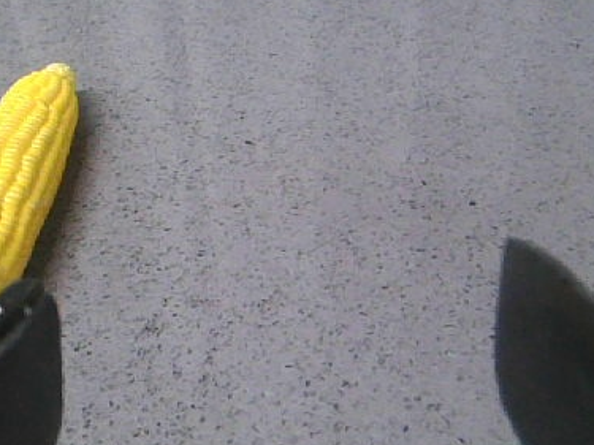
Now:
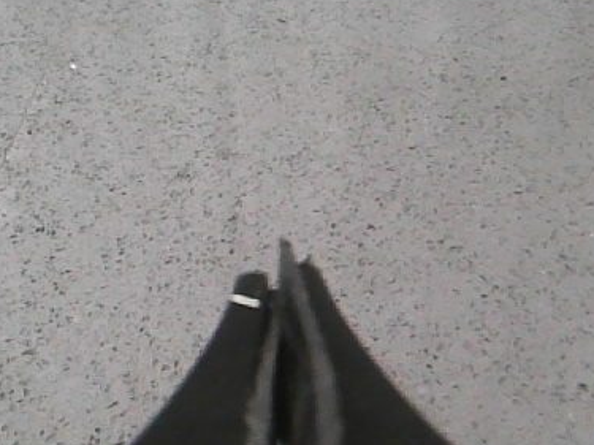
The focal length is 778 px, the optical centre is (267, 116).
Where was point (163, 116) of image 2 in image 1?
[130, 258]
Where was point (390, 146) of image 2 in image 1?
[362, 286]
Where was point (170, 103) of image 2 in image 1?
[136, 243]
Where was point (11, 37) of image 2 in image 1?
out of view
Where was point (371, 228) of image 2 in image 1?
[346, 385]
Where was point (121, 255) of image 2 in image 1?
[86, 429]
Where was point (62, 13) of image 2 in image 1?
hidden
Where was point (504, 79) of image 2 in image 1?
[473, 205]
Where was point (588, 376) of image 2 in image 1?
out of view
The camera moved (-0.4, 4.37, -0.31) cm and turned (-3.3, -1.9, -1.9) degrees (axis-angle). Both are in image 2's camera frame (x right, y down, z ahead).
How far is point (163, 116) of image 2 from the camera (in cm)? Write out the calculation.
Same point in image 1: (130, 258)
Lens distortion: small
With the camera's turn undone = (130, 258) rotated by (3.3, 1.9, 1.9) degrees = (154, 207)
Disparity in y = 207 - 116 = 91 px
Pixels from centre = 207 - 116 = 91 px
Depth = (focal length * move down - pixels from centre * move ahead) / disparity = (778 * 4.37 - 91 * (-0.31)) / 91 = (3399.86 - (-28.21)) / 91 = 3428.07 / 91 = 37.7 cm
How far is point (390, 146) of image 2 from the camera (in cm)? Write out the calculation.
Same point in image 1: (362, 286)
Lens distortion: small
With the camera's turn undone = (362, 286) rotated by (3.3, 1.9, 1.9) degrees = (382, 244)
Disparity in y = 244 - 146 = 98 px
Pixels from centre = 244 - 116 = 128 px
Depth = (focal length * move down - pixels from centre * move ahead) / disparity = (778 * 4.37 - 128 * (-0.31)) / 98 = (3399.86 - (-39.68)) / 98 = 3439.54 / 98 = 35.1 cm
